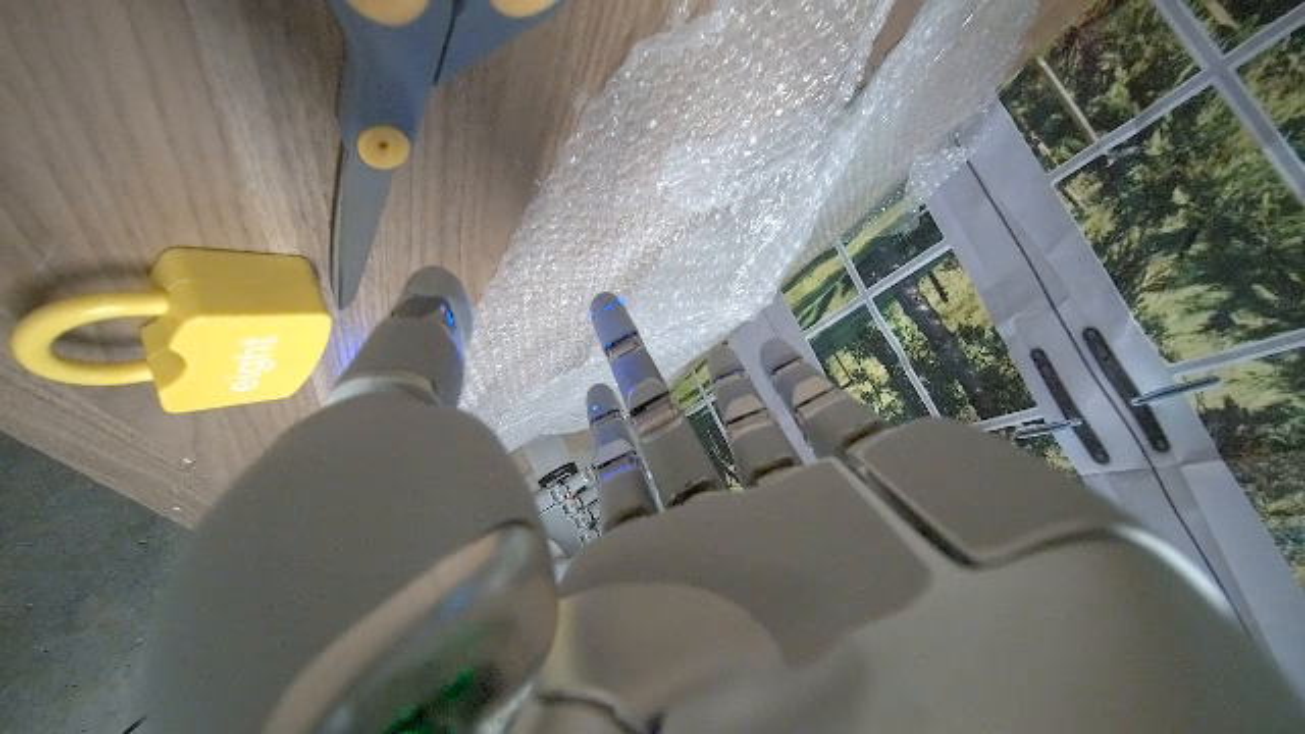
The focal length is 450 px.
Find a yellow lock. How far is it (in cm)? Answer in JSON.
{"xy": [237, 329], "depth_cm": 16.7}
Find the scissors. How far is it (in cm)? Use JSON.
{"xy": [414, 39], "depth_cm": 13.2}
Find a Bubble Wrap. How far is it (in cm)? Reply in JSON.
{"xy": [741, 143], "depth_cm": 26.6}
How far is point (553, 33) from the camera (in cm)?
16.8
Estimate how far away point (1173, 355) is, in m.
0.411
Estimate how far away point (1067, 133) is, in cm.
43.4
